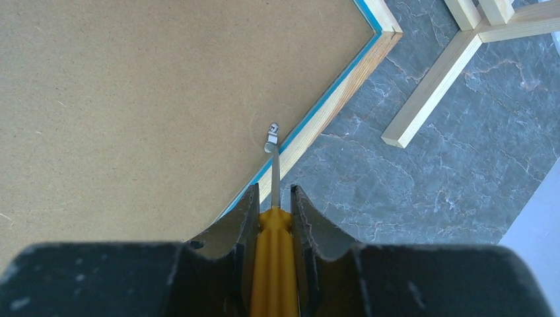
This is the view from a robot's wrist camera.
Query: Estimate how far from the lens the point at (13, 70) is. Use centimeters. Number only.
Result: 15.5
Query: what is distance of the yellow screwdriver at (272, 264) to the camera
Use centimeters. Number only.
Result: 9.0
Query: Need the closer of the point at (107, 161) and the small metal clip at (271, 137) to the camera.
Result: point at (107, 161)
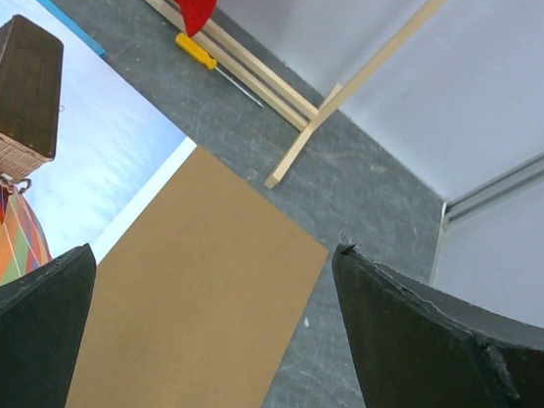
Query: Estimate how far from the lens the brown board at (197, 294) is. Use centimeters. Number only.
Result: 43.7
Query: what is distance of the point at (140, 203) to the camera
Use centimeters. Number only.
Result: 44.9
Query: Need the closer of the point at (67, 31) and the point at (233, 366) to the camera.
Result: point at (233, 366)
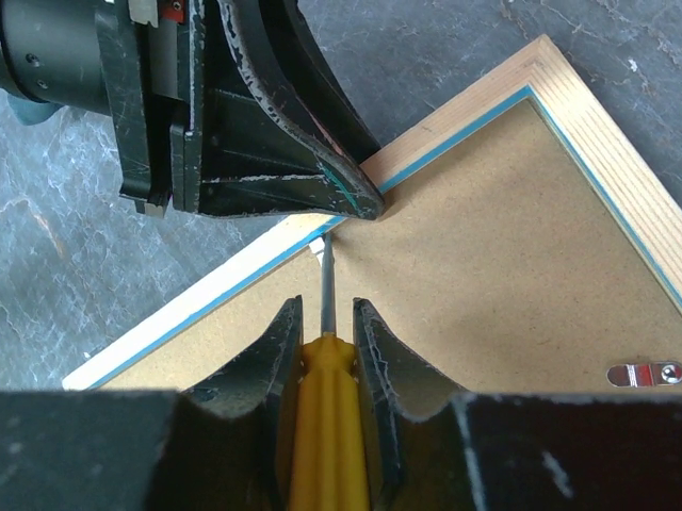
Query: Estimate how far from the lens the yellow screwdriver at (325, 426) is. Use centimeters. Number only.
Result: 9.3
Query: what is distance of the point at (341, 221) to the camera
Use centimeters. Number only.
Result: 22.2
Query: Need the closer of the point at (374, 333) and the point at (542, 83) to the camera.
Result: point at (374, 333)
